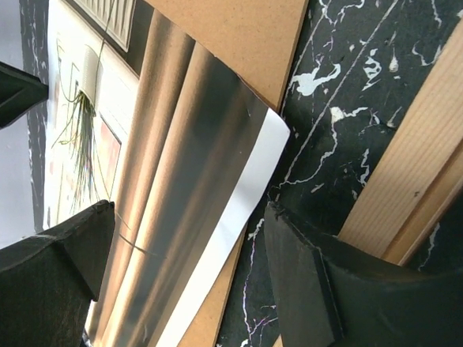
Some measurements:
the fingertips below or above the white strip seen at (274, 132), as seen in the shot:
Below
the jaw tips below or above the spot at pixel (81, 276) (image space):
Above
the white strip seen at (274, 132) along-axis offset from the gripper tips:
2.6 cm
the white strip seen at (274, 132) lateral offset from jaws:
Right by 3.9 cm
